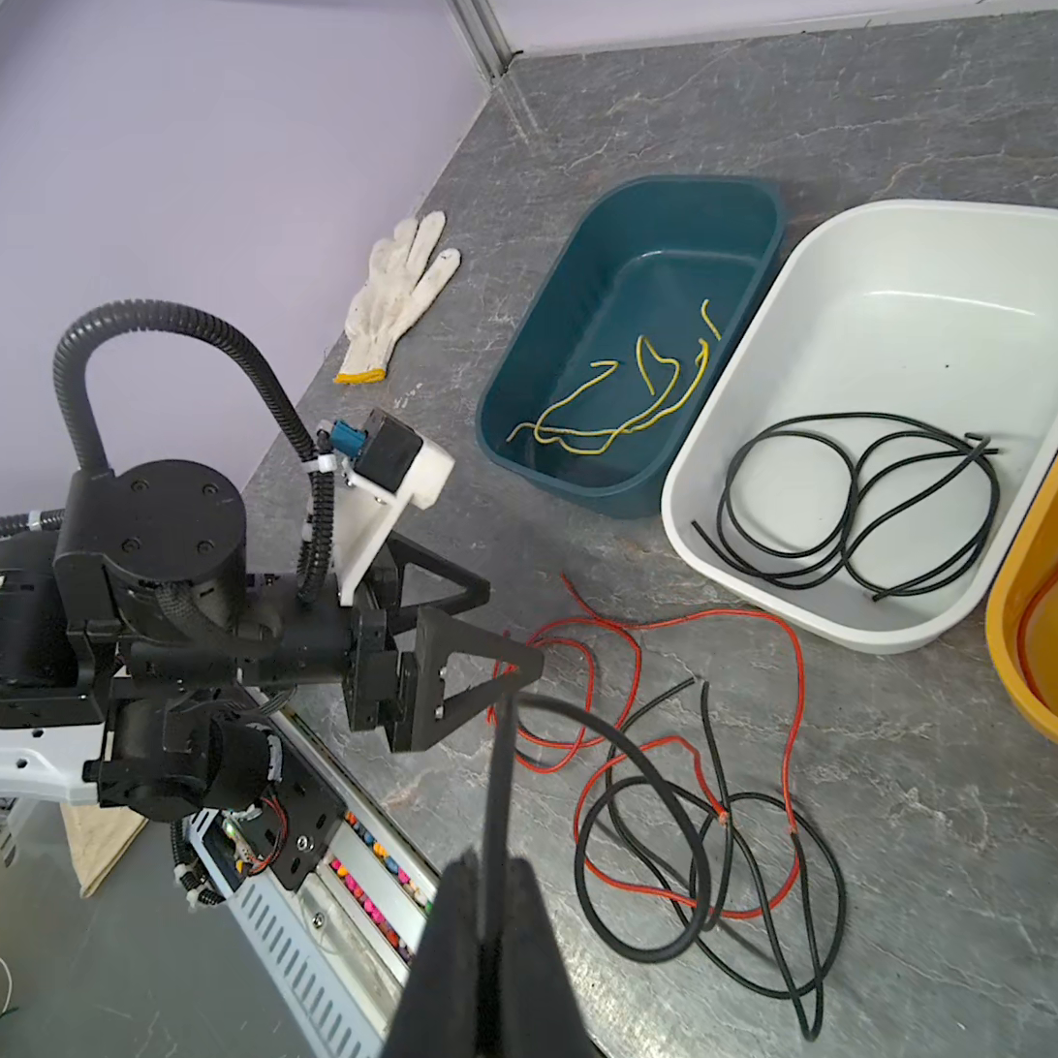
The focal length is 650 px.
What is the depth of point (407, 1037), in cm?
6.4
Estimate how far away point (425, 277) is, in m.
0.700
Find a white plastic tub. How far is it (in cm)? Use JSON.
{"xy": [940, 311], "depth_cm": 41.1}
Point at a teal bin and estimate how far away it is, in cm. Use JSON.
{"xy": [675, 242], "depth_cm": 53.2}
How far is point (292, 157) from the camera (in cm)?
70.4
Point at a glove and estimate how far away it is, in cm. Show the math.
Position in the image: (397, 295)
Opposite edges: (335, 378), (444, 214)
Apparent span = sqrt((444 - 335)**2 + (378 - 214)**2) = 197 px
Actual span ~ 21.3 cm
Distance from the camera = focal length * actual span / apparent span = 650 * 21.3 / 197 = 70.3 cm
